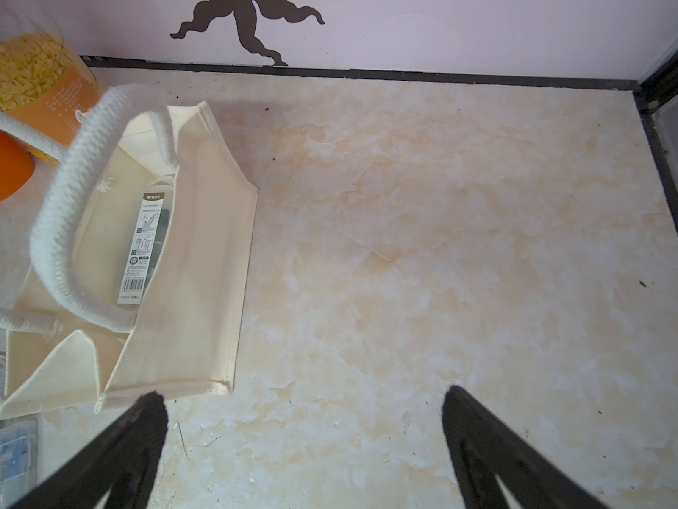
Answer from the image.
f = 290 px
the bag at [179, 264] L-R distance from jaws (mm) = 104 left
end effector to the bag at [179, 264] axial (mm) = 138
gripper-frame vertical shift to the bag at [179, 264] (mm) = 27 down
